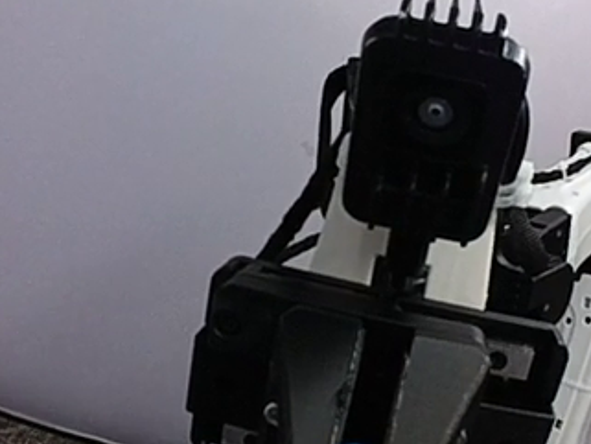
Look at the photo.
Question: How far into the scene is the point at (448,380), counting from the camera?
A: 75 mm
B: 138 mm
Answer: B

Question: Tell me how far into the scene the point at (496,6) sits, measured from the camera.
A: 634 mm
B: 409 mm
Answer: A

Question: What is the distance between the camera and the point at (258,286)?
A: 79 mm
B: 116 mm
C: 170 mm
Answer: C

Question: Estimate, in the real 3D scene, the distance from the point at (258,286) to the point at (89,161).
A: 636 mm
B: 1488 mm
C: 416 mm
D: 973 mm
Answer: A

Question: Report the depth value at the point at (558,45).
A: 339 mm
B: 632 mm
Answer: B

